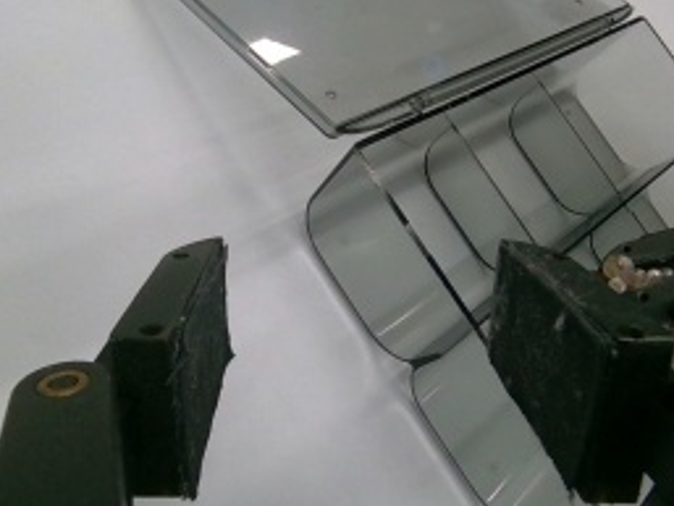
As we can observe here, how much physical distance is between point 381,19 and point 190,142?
11.2 cm

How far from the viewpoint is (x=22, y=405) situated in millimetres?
62

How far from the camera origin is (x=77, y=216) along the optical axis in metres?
0.16

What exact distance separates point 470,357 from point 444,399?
23 millimetres

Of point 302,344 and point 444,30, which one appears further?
point 444,30

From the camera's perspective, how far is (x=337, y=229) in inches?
6.79

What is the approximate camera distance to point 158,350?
0.223ft

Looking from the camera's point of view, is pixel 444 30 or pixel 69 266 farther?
pixel 444 30

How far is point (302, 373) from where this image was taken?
0.17 meters

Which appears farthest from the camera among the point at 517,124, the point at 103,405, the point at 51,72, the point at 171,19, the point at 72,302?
the point at 517,124

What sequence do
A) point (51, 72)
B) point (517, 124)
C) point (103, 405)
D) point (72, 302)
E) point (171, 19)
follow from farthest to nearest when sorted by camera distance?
1. point (517, 124)
2. point (171, 19)
3. point (51, 72)
4. point (72, 302)
5. point (103, 405)

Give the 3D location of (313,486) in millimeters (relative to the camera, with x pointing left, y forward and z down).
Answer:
(7, 159, 66)

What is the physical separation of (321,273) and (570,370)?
0.12m

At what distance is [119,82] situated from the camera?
0.18 metres

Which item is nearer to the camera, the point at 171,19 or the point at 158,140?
the point at 158,140

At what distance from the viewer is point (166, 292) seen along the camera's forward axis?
7.9 centimetres

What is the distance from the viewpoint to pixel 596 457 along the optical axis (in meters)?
0.07

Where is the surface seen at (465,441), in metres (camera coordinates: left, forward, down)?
(-0.039, 0.172, 0.057)

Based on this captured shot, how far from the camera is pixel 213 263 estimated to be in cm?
9.1

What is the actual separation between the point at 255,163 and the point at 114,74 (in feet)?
0.17

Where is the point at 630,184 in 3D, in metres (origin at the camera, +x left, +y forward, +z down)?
(-0.132, 0.266, -0.031)

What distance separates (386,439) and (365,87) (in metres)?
0.11

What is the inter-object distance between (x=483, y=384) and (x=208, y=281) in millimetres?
94
